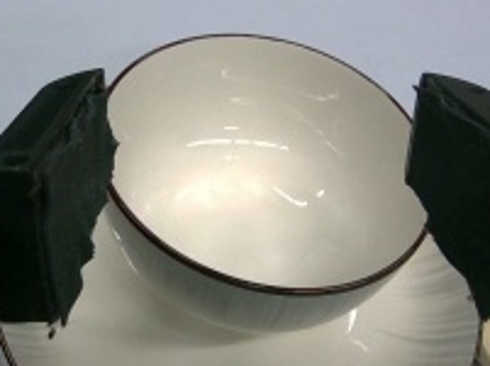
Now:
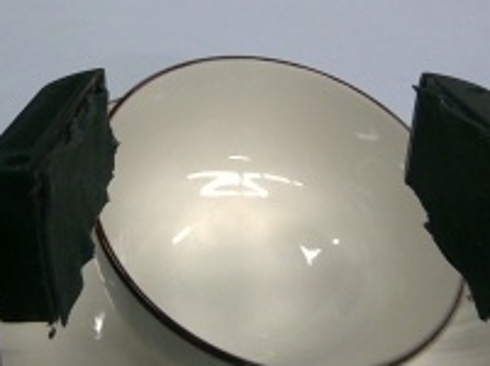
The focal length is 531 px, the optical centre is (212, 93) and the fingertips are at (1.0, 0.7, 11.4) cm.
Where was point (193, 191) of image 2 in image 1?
[191, 158]
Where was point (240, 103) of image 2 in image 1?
[230, 75]
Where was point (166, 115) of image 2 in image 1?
[164, 89]
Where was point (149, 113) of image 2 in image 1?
[146, 88]
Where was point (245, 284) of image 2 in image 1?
[242, 239]
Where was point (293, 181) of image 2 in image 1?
[281, 146]
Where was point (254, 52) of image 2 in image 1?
[245, 31]
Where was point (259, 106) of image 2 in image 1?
[248, 77]
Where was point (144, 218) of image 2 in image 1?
[149, 183]
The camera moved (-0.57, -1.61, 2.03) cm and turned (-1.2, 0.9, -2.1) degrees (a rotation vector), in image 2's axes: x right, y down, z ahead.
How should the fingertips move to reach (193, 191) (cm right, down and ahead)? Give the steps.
In image 1: (191, 158)
Lens distortion: small
Without the rotation = (191, 158) rotated by (1.2, -0.9, 2.1) degrees = (181, 146)
Parallax in y = 146 - 191 = -45 px
Pixels from centre = 146 - 93 = 53 px
Depth = (focal length * move down - pixels from centre * move ahead) / parallax = (531 * (-1.61) - 53 * 2.03) / (-45) = (-854.91 - 107.59) / (-45) = -962.5 / (-45) = 21.4 cm
Right of the camera = (x - centre x) * depth / focal length = (193 - 212) * 21.4 / 531 = -0.8 cm
Down from the camera = (y - centre y) * depth / focal length = (191 - 93) * 21.4 / 531 = 3.9 cm
From the fingertips = (right, down, depth) - fingertips = (-0.8, 3.9, 21.4) - (1.0, 0.7, 11.4) = (-1.8, 3.2, 10.0) cm
Between the fingers? no
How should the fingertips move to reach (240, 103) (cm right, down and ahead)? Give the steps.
In image 1: (230, 75)
Lens distortion: small
Without the rotation = (230, 75) rotated by (1.2, -0.9, 2.1) degrees = (223, 64)
Parallax in y = 64 - 103 = -39 px
Pixels from centre = 64 - 93 = -29 px
Depth = (focal length * move down - pixels from centre * move ahead) / parallax = (531 * (-1.61) - (-29) * 2.03) / (-39) = (-854.91 - (-58.87)) / (-39) = -796.04 / (-39) = 20.4 cm
Right of the camera = (x - centre x) * depth / focal length = (240 - 212) * 20.4 / 531 = 1.1 cm
Down from the camera = (y - centre y) * depth / focal length = (103 - 93) * 20.4 / 531 = 0.4 cm
From the fingertips = (right, down, depth) - fingertips = (1.1, 0.4, 20.4) - (1.0, 0.7, 11.4) = (0.1, -0.3, 9.0) cm
Between the fingers? no
